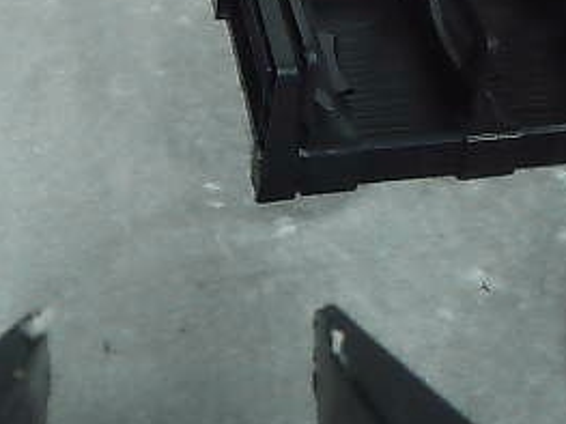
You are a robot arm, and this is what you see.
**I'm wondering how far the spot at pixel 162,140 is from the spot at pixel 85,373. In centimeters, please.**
10.8cm

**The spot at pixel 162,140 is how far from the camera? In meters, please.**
0.411m

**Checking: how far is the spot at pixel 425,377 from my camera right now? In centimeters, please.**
36.5cm

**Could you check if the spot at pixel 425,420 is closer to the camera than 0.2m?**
yes

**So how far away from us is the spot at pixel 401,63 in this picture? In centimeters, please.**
44.3cm

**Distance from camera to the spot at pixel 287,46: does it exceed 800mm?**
no

